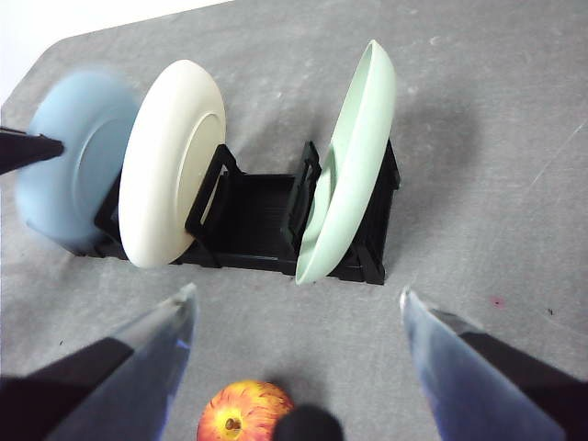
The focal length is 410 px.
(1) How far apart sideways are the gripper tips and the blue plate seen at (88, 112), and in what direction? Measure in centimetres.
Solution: Left 20.0 centimetres.
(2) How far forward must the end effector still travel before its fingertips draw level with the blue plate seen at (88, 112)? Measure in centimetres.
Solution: 28.8 centimetres.
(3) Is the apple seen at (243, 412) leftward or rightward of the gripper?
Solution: Left.
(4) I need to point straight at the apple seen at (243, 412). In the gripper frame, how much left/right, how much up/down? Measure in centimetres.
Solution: Left 4.0 centimetres, down 15.9 centimetres.
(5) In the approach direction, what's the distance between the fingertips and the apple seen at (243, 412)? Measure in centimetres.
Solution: 10.7 centimetres.
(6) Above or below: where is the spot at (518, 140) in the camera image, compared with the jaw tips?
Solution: Above.
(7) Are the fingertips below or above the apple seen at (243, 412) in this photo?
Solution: Above.
